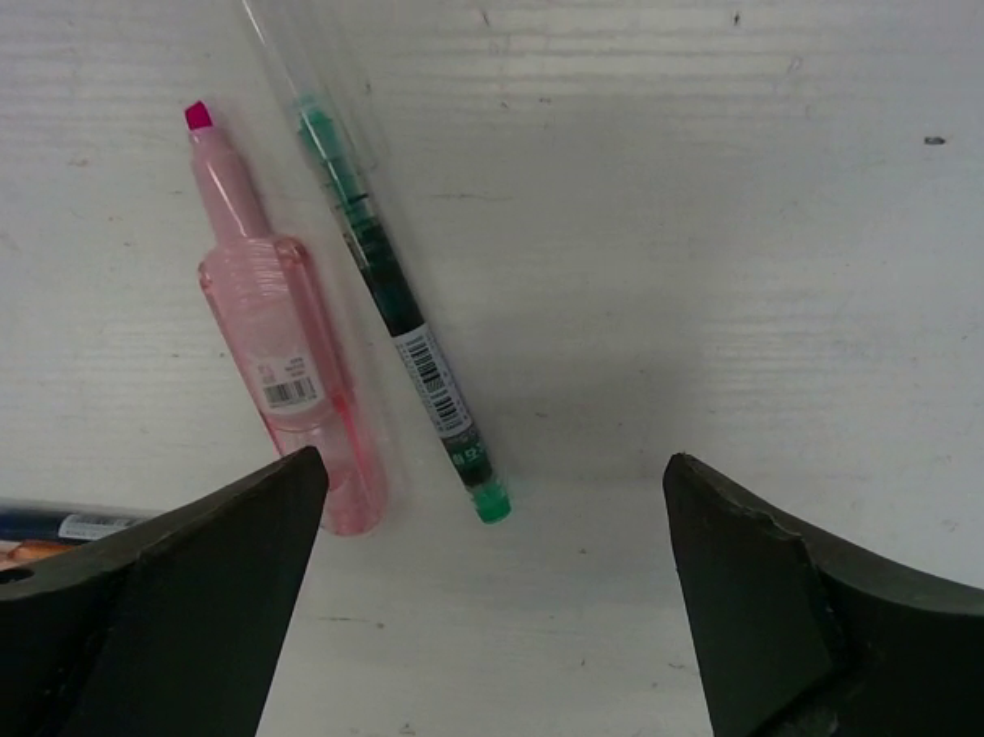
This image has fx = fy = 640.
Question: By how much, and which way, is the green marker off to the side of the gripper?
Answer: 1.8 in left

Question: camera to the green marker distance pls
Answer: 5.7 in

